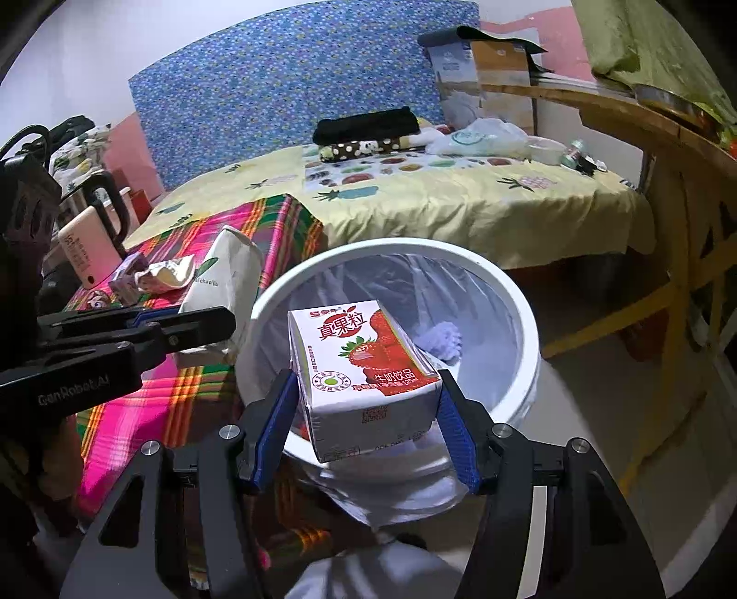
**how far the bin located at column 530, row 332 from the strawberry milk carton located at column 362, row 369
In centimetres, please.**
14.4 cm

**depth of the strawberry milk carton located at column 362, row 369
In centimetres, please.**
10.7 cm

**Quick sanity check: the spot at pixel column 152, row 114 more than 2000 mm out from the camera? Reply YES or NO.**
NO

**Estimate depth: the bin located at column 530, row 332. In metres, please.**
0.181 m

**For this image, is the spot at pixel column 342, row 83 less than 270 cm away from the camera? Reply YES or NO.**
YES

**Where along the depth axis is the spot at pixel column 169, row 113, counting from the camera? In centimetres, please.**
100.5 cm

